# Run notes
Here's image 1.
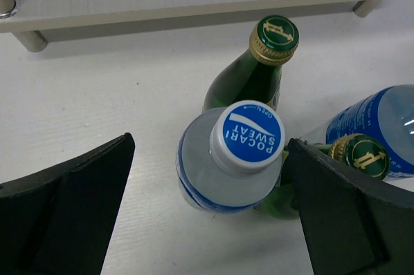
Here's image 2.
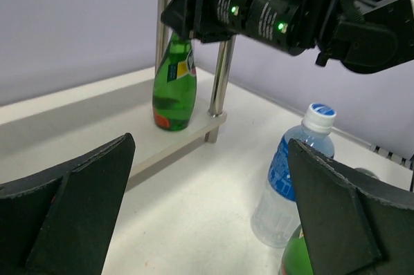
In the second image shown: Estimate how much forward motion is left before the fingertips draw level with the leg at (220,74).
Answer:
10.4in
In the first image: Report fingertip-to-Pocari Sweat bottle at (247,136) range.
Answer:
1.7in
